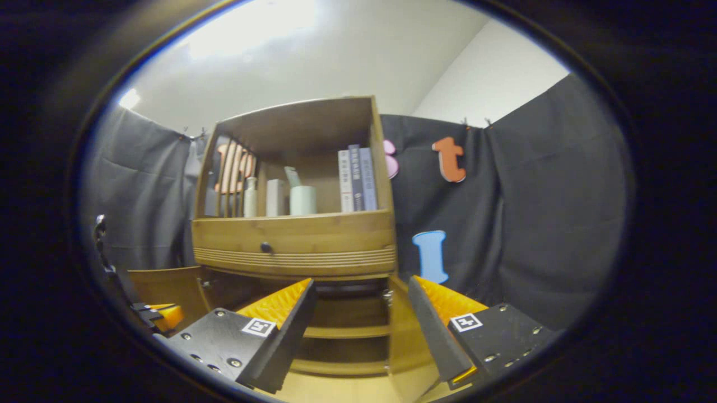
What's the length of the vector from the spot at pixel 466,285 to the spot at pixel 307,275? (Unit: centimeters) Looks like 76.0 cm.
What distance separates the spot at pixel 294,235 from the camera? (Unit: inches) I'd estimate 14.1 in.
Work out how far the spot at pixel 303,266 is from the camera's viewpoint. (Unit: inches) It's roughly 13.5 in from the lens.
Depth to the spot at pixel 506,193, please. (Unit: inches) Roughly 27.5 in from the viewpoint.
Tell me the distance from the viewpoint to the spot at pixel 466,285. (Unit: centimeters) Roughly 67.6 cm from the viewpoint.
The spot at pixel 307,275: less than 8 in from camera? No
